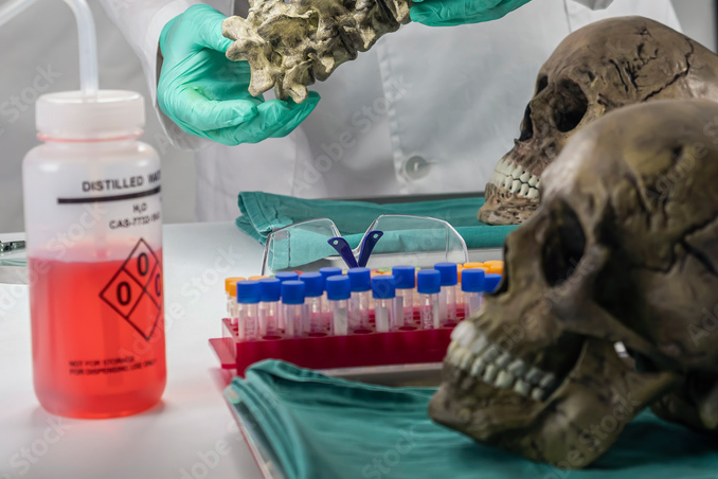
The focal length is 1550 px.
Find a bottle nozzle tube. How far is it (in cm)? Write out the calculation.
Pixel: (77, 14)
Opposite edges: (5, 2), (97, 50)
Size in the image = √((97 - 5)² + (50 - 2)²) = 104 px
Actual size ≈ 5.4 cm
Distance = focal length × actual size / size in the image = 1550 × 5.4 / 104 = 80.5 cm
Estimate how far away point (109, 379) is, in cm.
81.2
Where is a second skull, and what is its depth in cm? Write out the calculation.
Pixel: (600, 90)
Opposite edges: (478, 213), (694, 41)
Size in the image = √((694 - 478)² + (213 - 41)²) = 276 px
Actual size ≈ 20.2 cm
Distance = focal length × actual size / size in the image = 1550 × 20.2 / 276 = 113.4 cm
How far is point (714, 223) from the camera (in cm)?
73.7
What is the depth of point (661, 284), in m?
0.74
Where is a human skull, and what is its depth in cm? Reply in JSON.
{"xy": [667, 288], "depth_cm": 74.1}
